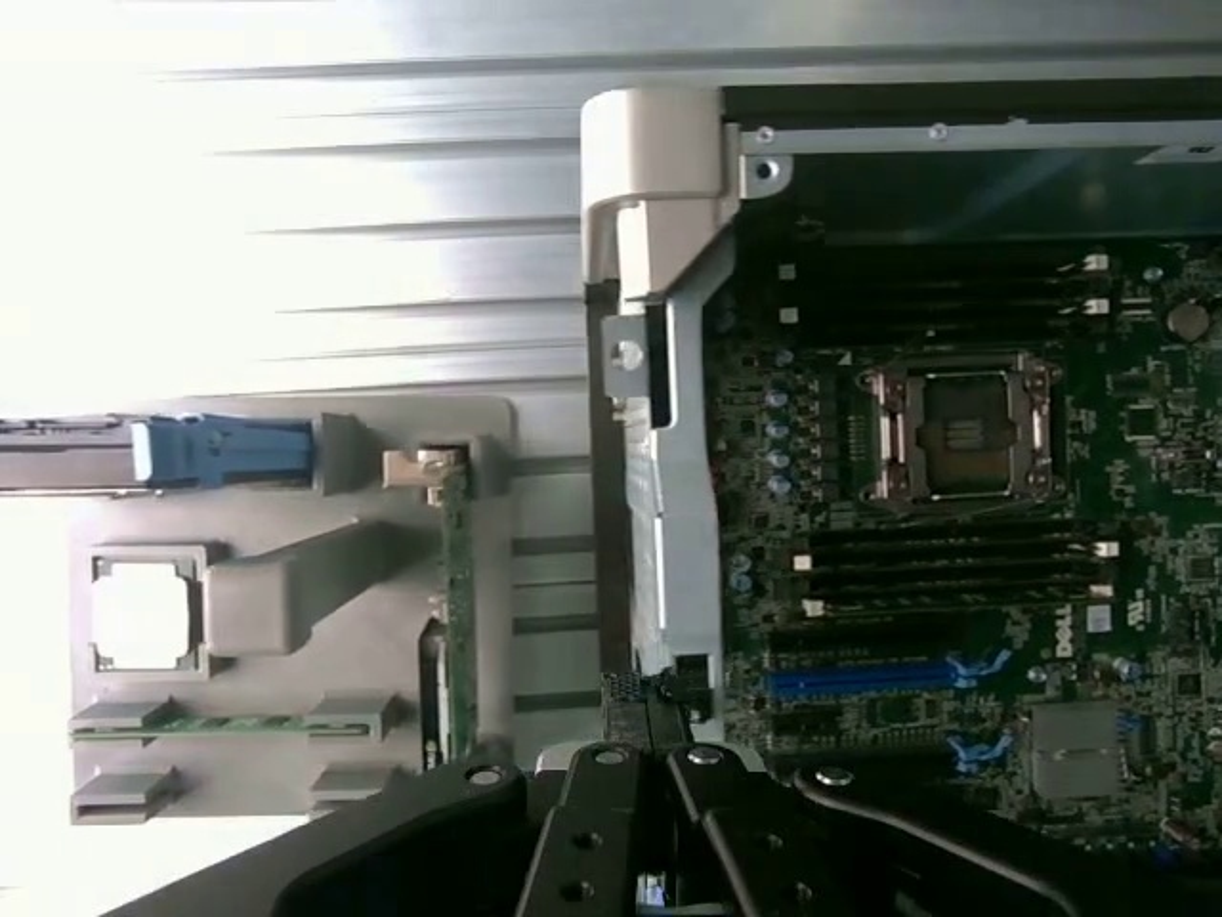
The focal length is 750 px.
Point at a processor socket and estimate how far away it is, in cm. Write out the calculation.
Location: (965, 430)
Edge pixels: (881, 435), (1049, 427)
Apparent span = √((1049 - 881)² + (435 - 427)²) = 168 px
True span ≈ 8.4 cm
Distance from the camera = focal length × true span / apparent span = 750 × 8.4 / 168 = 37.5 cm
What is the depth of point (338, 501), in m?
0.370
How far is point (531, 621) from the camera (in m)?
0.381
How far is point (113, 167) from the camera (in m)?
0.368
